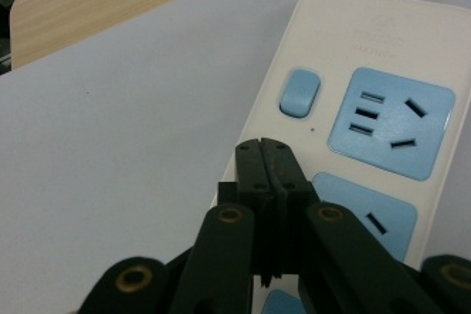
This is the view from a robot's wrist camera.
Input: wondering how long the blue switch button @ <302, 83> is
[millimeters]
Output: 19 millimeters
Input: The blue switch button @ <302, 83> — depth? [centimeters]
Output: 11.6 centimeters
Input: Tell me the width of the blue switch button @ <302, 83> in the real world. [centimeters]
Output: 1.1 centimeters
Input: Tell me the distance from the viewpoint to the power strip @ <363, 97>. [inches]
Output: 4.3 inches
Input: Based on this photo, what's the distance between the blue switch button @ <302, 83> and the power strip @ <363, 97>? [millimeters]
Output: 22 millimeters
